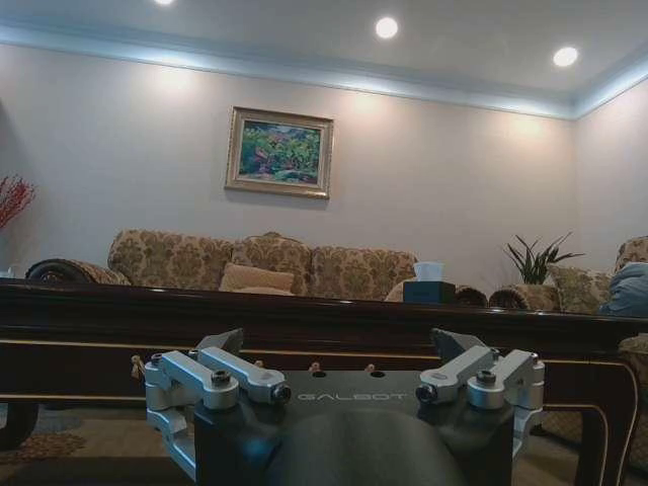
<question>depth of the surface at column 475, row 265
Answer in meters. Leave out the unit.</question>
<answer>3.15</answer>
<question>Which sits closer to the camera, the surface at column 531, row 89 or the table at column 304, row 324, in this frame?</question>
<answer>table at column 304, row 324</answer>
<question>Given the surface at column 124, row 145 and the surface at column 577, row 179, return the one farther from the camera.</question>
<answer>surface at column 577, row 179</answer>
<question>What's the camera's distance to the surface at column 605, row 175 in meters? Leave out the unit.</question>
<answer>3.16</answer>
